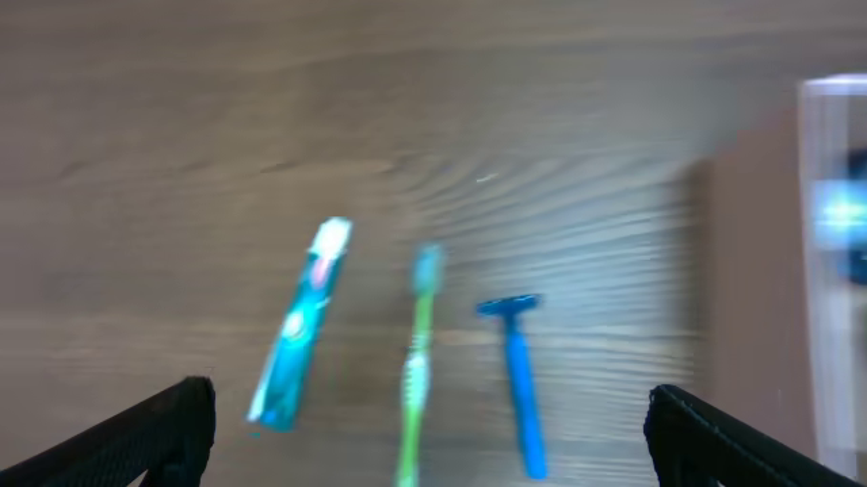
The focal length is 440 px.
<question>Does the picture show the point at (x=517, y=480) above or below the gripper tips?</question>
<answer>Below.</answer>
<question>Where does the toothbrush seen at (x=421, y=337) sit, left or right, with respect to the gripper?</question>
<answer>Left.</answer>
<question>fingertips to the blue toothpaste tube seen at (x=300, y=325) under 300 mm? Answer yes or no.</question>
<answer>Yes.</answer>
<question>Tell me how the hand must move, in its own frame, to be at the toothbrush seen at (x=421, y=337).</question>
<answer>Left by 10 mm, down by 118 mm, forward by 174 mm.</answer>
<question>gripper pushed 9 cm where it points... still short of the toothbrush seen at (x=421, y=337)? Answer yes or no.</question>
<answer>Yes.</answer>
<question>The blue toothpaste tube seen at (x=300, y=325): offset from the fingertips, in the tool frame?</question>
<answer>Left by 93 mm, down by 108 mm, forward by 173 mm.</answer>
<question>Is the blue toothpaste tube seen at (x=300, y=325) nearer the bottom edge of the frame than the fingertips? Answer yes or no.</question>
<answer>No.</answer>
